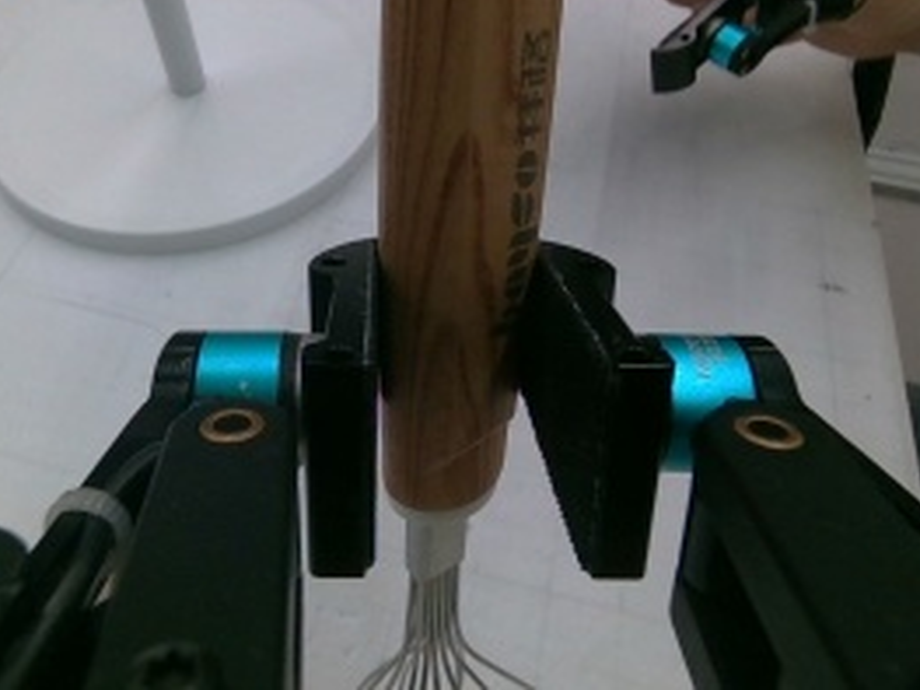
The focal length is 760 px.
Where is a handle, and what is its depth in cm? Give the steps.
Location: (463, 113)
Endpoints: (379, 175), (543, 182)
Span in the image = √((543 - 379)² + (182 - 175)²) = 164 px
True span ≈ 1.9 cm
Distance from the camera = focal length · true span / span in the image = 760 · 1.9 / 164 = 8.8 cm
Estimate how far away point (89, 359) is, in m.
0.308
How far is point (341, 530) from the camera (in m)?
0.080
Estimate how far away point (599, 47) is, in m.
0.426
